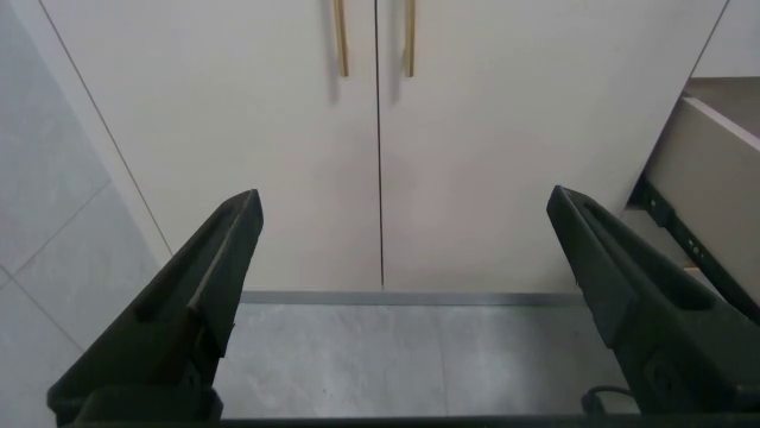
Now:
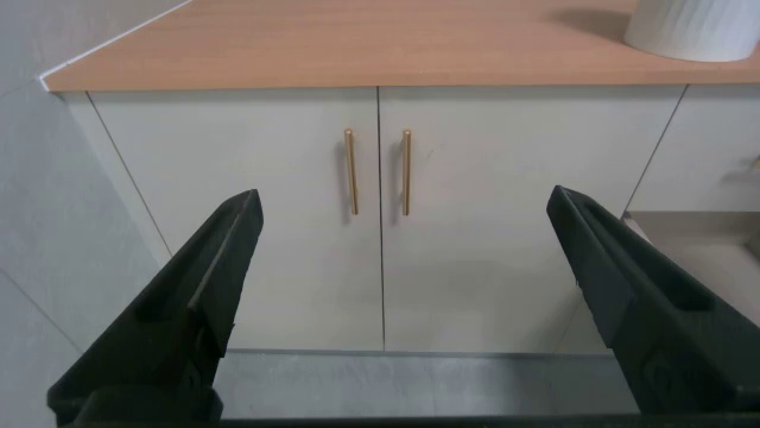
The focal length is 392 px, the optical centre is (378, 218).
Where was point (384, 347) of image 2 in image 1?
[382, 287]
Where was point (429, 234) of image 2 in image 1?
[438, 116]
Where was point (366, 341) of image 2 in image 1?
[361, 278]
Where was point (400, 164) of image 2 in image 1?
[403, 2]
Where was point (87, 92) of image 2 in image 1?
out of view
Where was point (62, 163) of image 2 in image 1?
out of view
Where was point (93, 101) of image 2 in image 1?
out of view
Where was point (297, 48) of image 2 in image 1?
out of view
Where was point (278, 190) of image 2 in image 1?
[248, 46]
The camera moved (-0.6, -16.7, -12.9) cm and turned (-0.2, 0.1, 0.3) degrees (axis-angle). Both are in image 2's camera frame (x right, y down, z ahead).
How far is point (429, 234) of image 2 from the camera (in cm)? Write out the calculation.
Same point in image 1: (438, 116)
Lens distortion: small
With the camera's turn undone = (438, 116) rotated by (0.2, -0.1, -0.3) degrees = (437, 114)
Disparity in y = 114 − 234 = -120 px
Pixels from centre = 114 − 218 = -104 px
Depth = (focal length × move down − pixels from centre × move ahead) ÷ disparity = (392 × (-16.7) − (-104) × (-12.9)) ÷ (-120) = (-6546.4 − 1341.6) ÷ (-120) = -7888 ÷ (-120) = 65.7 cm
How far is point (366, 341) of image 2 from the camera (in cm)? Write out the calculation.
Same point in image 1: (361, 278)
Lens distortion: small
With the camera's turn undone = (361, 278) rotated by (0.2, -0.1, -0.3) degrees = (361, 277)
Disparity in y = 277 − 341 = -64 px
Pixels from centre = 277 − 218 = 59 px
Depth = (focal length × move down − pixels from centre × move ahead) ÷ disparity = (392 × (-16.7) − 59 × (-12.9)) ÷ (-64) = (-6546.4 − (-761.1)) ÷ (-64) = -5785.3 ÷ (-64) = 90.4 cm
